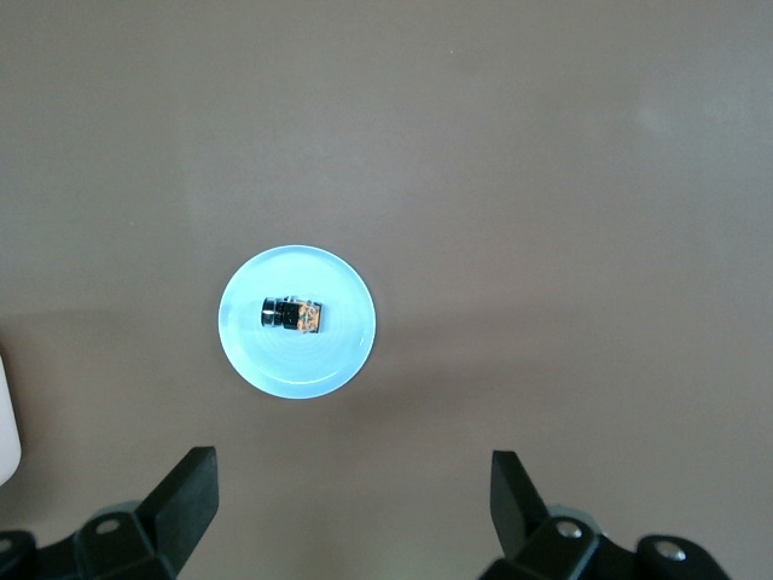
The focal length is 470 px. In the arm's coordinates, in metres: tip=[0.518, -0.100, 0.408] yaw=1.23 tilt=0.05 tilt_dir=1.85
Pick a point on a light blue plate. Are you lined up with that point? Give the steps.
Light blue plate: pixel (288, 363)
Where the gripper would land: (363, 313)
Offset right in the picture ≈ -0.093 m
Offset up in the picture ≈ -0.061 m
Picture right, in the arm's axes = (cos(yaw), sin(yaw)) = (cos(1.23), sin(1.23)) = (0.334, 0.942)
Picture up, in the arm's axes = (-sin(yaw), cos(yaw)) = (-0.942, 0.334)
Move = offset right × picture right + offset up × picture up = -0.093 × (0.334, 0.942) + (-0.061) × (-0.942, 0.334) = (0.026, -0.108) m
New position = tip + move = (0.518, -0.100) + (0.026, -0.108) = (0.544, -0.208) m
Distance to move = √(0.026² + (-0.108)²) = 0.111 m
Lined up (within 0.02 m)? 0.111 ≥ 0.02, so no
